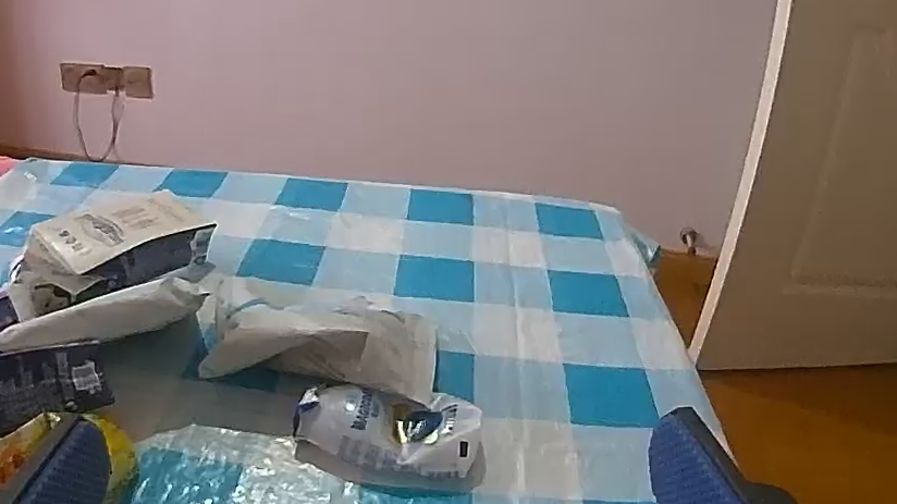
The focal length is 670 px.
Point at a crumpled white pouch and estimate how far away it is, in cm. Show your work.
Pixel: (391, 425)
Opposite edges: (294, 421), (480, 440)
Apparent size = √((480 - 294)² + (440 - 421)²) = 187 px
Real size ≈ 9.5 cm
Depth = focal length × real size / apparent size = 670 × 9.5 / 187 = 34.0 cm
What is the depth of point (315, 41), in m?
1.60
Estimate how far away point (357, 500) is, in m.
0.31
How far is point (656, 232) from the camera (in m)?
1.58
